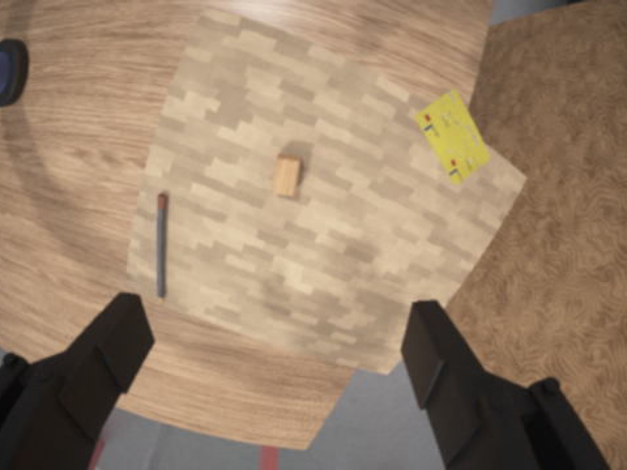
**Question:** To point the jaws dead-on at the card @ column 453, row 136, how much should they move horizontally and vertically in the gripper's frame (inches)? A rough figure will do.
**Answer:** Right by 6 in / up by 2 in

**Question:** Vertical offset of the spot at pixel column 319, row 63 w.r.t. gripper axis, tool frame. Answer in inches. A rough figure will do.
**Answer:** Up by 4 in

**Question:** Moving forward 3 in along where it's aimed, does the hand stay short of the block @ column 286, row 174? Answer yes or no.
**Answer:** Yes

**Question:** Measure how far the pencil @ column 161, row 244 is from the gripper's fingertips. Answer in inches. A rough figure will do.
**Answer:** 10 in

**Question:** I wonder which is closer to the gripper fingertips, the spot at pixel column 321, row 344 or the spot at pixel column 162, row 77.
**Answer:** The spot at pixel column 162, row 77

